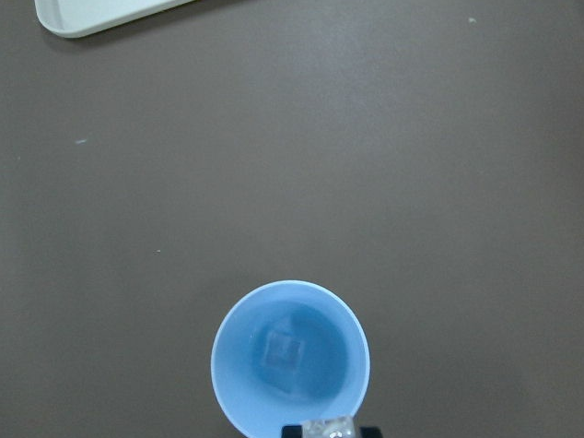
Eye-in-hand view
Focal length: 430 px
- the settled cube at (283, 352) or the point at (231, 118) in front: The settled cube at (283, 352).
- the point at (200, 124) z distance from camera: 33.9 centimetres.
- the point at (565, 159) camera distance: 31.0 centimetres.
